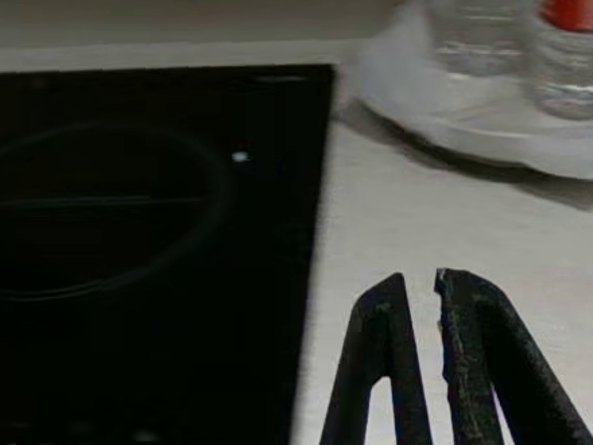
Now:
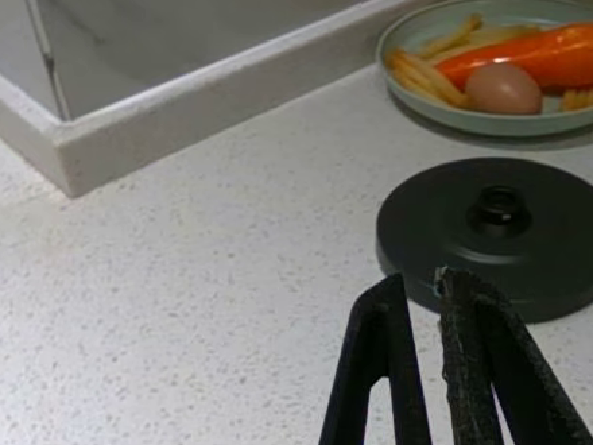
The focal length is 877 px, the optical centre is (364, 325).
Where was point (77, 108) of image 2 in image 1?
out of view
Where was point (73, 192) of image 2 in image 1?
out of view
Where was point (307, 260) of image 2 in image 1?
out of view
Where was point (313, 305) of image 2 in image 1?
out of view
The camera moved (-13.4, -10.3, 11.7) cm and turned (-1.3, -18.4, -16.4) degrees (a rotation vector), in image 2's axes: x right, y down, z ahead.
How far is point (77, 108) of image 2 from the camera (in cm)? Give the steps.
Same point in image 1: out of view, so can't triangulate
Estimated depth ≈ 54.5 cm
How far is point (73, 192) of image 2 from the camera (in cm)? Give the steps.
Same point in image 1: out of view, so can't triangulate
Estimated depth ≈ 55.6 cm
